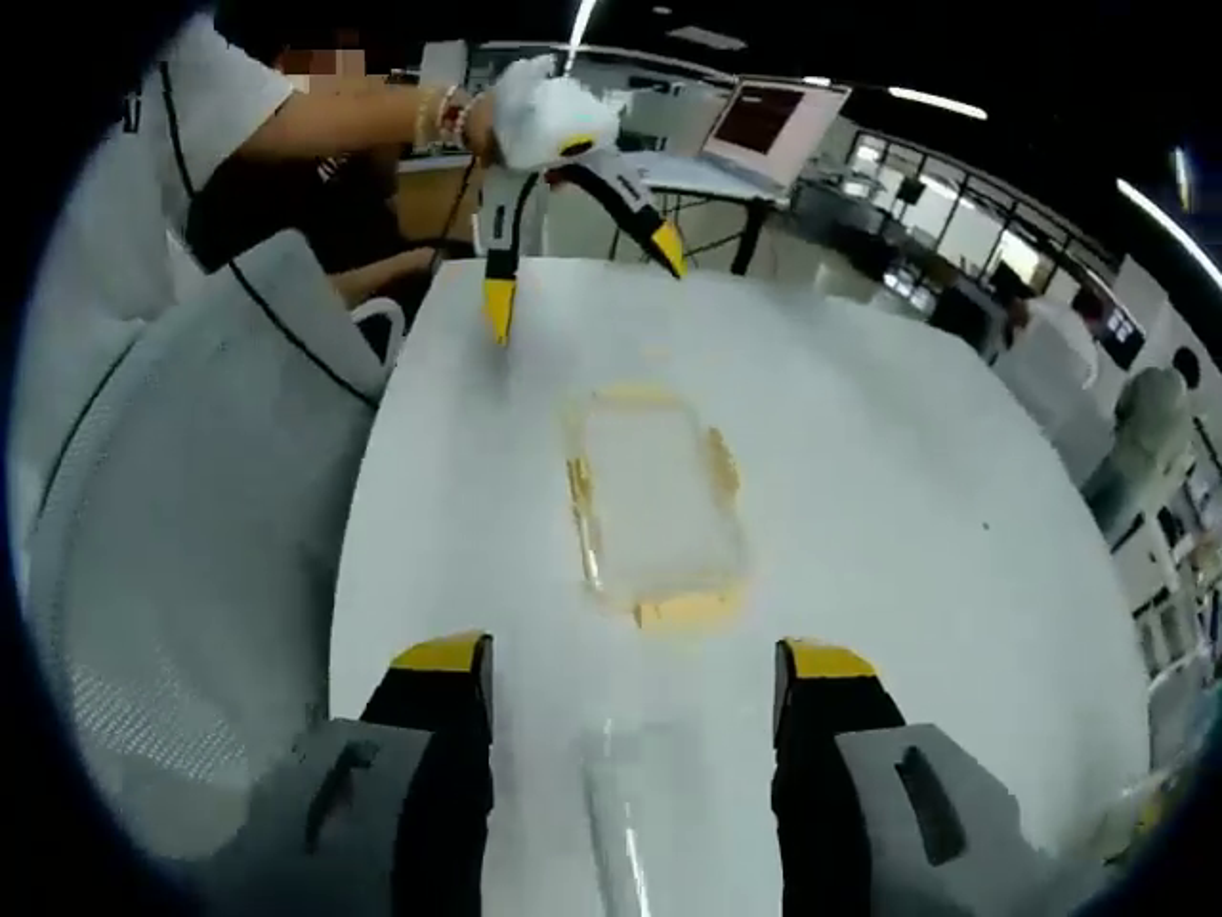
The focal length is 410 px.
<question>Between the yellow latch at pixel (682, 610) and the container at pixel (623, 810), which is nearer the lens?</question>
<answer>The closer one is the container.</answer>
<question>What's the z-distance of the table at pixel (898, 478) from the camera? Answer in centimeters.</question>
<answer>Estimated at 34.3 centimeters.</answer>
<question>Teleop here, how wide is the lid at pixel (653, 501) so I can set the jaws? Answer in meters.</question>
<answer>About 0.118 meters, judging by the image.</answer>
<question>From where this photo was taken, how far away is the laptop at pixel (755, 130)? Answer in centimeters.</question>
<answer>Looks like 52.6 centimeters.</answer>
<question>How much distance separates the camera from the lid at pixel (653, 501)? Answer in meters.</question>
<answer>I'd say 0.276 meters.</answer>
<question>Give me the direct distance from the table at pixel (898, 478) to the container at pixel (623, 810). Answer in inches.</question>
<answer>Roughly 14.8 inches in a straight line.</answer>
